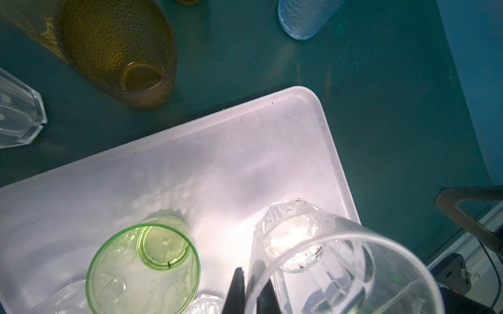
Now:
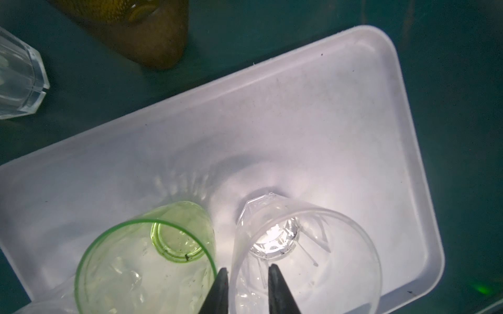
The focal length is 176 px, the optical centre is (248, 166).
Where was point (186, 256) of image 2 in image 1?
[168, 264]
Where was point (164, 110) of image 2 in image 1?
[151, 142]
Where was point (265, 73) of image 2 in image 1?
[232, 115]
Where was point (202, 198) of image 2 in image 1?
[182, 213]
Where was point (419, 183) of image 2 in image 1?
[345, 193]
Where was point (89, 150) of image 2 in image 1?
[81, 175]
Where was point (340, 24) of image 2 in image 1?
[284, 83]
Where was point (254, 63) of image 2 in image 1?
[223, 107]
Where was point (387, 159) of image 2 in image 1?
[323, 176]
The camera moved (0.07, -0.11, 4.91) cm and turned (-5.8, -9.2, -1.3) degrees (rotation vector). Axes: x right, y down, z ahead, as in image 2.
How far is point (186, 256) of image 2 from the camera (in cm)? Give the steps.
In image 1: (168, 264)
Lens distortion: small, but non-square pixels can throw off triangulation
Depth by eye ≈ 16.6 cm
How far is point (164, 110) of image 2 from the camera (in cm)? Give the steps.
In image 1: (151, 142)
Lens distortion: small
With the camera's turn undone = (151, 142) rotated by (5.8, 9.2, 1.3) degrees = (184, 124)
Parallax in x = 184 - 164 = 20 px
Pixels from centre = 184 - 248 = -64 px
Depth = (focal length * move right - pixels from centre * move ahead) / parallax = (176 * 0.07 - (-64) * 4.91) / 20 = (12.32 - (-314.24)) / 20 = 326.56 / 20 = 16.3 cm
